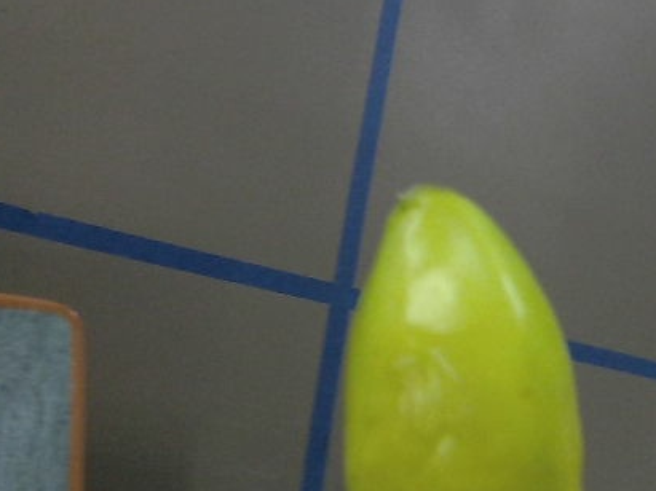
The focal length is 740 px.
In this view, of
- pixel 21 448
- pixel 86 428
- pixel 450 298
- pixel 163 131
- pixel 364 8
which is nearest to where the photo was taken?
pixel 450 298

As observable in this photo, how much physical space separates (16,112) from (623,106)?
323mm

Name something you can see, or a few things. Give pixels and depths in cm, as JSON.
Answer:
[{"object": "banana", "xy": [460, 410], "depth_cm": 10.6}]

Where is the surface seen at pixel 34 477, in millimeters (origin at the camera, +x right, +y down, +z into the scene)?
(-89, 71, 239)

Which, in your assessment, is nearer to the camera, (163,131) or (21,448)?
(21,448)

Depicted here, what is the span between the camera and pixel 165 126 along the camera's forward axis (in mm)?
329

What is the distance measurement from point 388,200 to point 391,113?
0.147 ft

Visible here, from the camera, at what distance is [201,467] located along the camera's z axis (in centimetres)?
31.6

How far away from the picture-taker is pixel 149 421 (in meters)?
0.311

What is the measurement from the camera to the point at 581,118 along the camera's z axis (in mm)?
412

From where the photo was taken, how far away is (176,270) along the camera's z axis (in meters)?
0.323

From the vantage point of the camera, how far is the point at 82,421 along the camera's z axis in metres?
0.245

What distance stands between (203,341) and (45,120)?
11.2 cm

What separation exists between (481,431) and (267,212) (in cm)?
24.2

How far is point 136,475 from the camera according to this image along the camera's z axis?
30.7cm

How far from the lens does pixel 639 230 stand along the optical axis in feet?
1.363

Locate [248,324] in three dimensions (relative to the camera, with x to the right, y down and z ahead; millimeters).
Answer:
(-35, 34, 330)

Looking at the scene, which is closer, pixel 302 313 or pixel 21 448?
pixel 21 448
